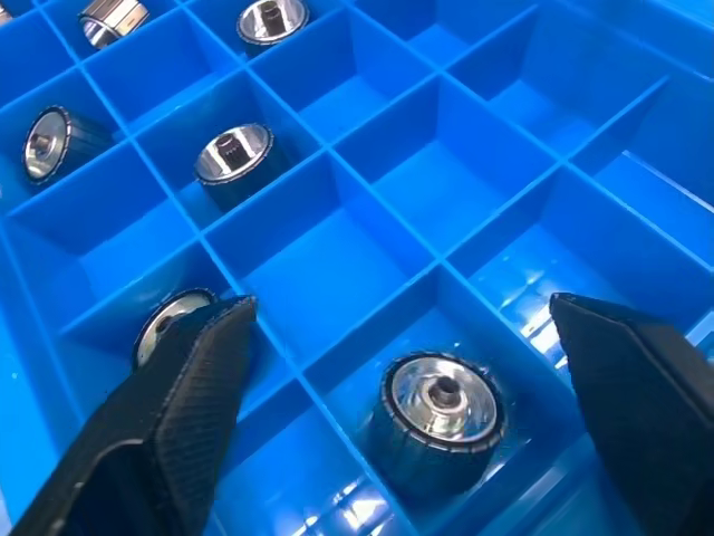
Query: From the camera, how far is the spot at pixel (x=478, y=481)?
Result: Approx. 11.8cm
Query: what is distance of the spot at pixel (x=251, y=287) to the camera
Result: Approx. 16.5cm
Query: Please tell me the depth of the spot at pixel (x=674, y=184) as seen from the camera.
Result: Approx. 15.5cm
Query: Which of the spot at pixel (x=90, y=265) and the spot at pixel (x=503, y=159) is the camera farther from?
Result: The spot at pixel (x=90, y=265)
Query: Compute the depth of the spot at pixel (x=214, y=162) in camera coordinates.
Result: Approx. 16.9cm
